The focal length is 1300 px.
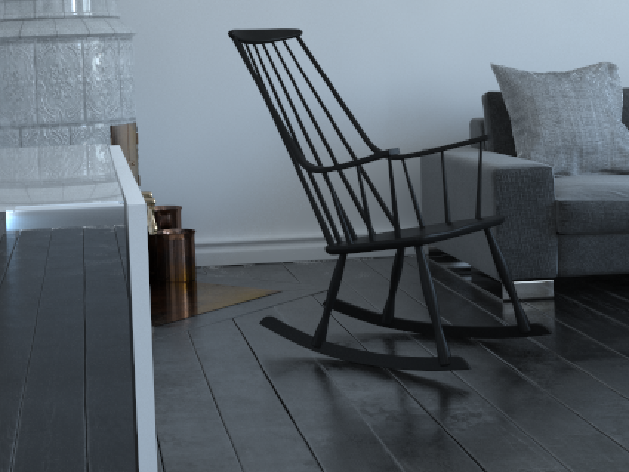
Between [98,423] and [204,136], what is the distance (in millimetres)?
4004

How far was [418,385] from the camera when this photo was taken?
3665mm

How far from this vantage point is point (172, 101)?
5.63 m

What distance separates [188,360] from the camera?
4.00 meters

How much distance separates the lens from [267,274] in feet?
18.1

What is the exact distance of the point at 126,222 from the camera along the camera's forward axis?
1789 mm

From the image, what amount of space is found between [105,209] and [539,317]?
9.90 feet

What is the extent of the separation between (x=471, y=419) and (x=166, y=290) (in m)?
2.08

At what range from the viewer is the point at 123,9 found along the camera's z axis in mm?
5535

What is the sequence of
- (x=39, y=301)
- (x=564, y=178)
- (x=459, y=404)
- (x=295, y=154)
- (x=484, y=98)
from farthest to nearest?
1. (x=484, y=98)
2. (x=564, y=178)
3. (x=295, y=154)
4. (x=459, y=404)
5. (x=39, y=301)

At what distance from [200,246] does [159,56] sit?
85cm

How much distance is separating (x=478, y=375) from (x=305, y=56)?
2.31 m

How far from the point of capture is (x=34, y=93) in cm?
486

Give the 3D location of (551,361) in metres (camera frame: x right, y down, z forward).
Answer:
(0.67, 0.35, 3.91)

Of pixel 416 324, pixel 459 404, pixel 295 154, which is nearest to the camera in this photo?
pixel 459 404

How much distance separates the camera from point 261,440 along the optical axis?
318 cm

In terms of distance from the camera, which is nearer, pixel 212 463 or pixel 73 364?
pixel 73 364

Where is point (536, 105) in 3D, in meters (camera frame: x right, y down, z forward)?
(0.88, -0.52, 5.26)

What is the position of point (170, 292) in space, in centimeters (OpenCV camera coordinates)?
(-56, 22, 513)

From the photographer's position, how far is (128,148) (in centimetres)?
514

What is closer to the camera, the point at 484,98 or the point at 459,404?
the point at 459,404

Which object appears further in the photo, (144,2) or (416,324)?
(144,2)

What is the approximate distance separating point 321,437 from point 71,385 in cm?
155
